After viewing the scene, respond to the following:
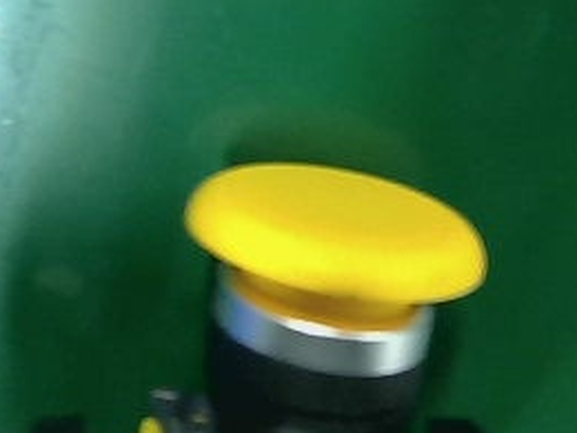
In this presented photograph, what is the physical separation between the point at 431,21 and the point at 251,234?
4.3 cm

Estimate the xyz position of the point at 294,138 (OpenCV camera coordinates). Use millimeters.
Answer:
(1, -12, 158)

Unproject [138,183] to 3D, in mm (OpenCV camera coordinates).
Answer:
(-23, -5, 158)

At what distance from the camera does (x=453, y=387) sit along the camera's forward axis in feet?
0.562

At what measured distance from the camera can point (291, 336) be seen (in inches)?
5.53

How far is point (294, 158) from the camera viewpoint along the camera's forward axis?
0.159m

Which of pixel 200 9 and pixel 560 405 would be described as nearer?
pixel 200 9

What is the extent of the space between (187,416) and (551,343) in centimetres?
5.9

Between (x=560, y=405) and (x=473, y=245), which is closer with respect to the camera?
(x=473, y=245)

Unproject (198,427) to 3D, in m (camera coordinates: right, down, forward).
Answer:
(-0.014, 0.031, 0.158)

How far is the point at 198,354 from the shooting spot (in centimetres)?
16.6

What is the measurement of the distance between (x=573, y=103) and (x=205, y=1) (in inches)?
2.27

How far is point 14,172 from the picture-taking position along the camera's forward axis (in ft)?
0.511

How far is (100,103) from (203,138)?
0.054 feet

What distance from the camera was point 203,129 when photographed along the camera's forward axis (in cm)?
15.6

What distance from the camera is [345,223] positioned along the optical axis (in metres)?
0.144

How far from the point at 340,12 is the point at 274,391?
2.19 inches

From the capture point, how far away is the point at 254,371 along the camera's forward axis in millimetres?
144

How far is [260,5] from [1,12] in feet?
0.127

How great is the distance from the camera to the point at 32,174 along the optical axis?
156 mm
